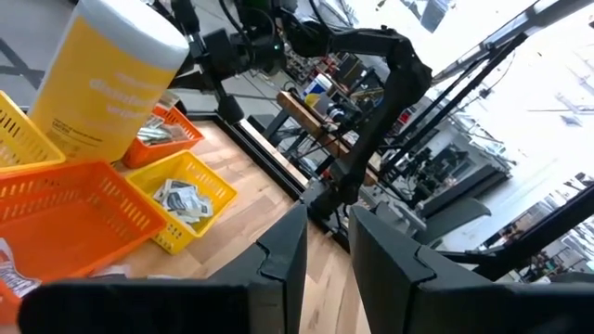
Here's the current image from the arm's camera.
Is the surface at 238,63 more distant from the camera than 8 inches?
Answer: Yes.
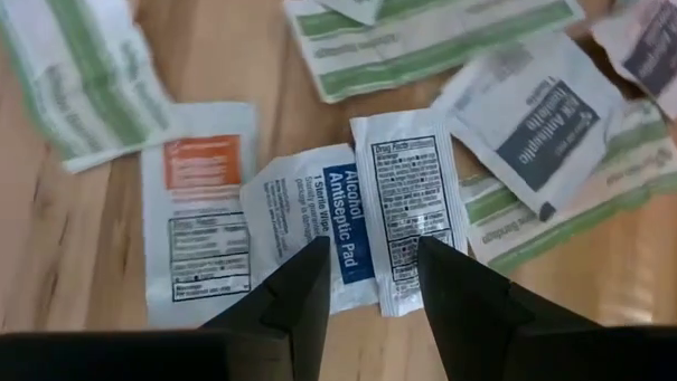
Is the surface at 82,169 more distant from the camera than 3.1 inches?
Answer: Yes.
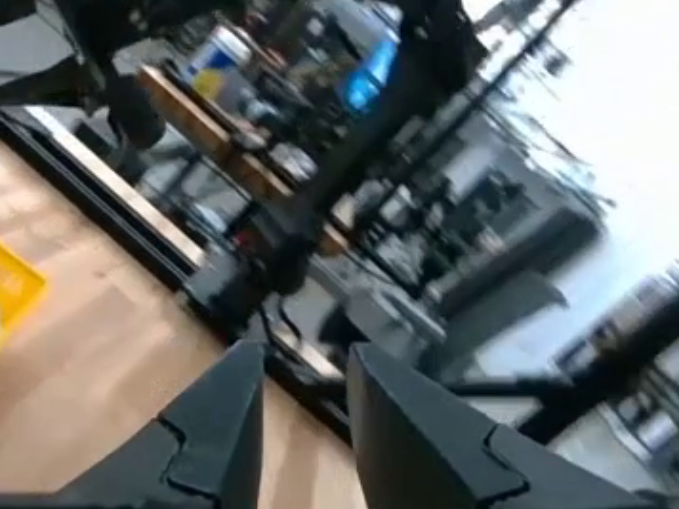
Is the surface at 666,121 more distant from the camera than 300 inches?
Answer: No.
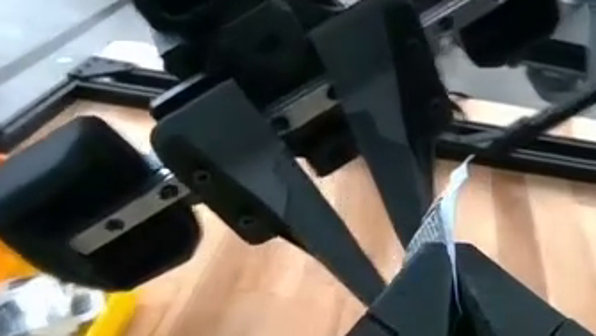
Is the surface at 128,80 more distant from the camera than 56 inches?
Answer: No.
